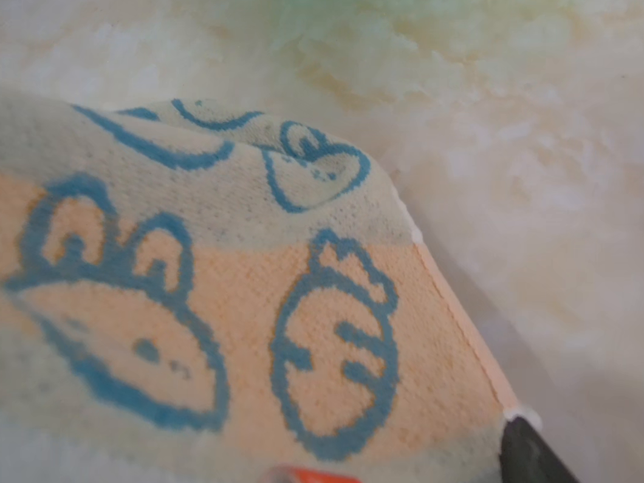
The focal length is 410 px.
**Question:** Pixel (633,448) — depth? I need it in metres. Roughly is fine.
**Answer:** 0.12m.

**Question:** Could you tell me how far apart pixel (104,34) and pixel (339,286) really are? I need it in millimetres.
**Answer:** 280mm.

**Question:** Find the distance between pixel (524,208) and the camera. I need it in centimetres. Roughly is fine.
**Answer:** 15cm.

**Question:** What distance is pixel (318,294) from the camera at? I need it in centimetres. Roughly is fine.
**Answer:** 12cm.

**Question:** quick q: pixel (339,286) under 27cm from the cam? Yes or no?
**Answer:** Yes.

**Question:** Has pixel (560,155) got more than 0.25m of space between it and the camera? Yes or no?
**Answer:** No.

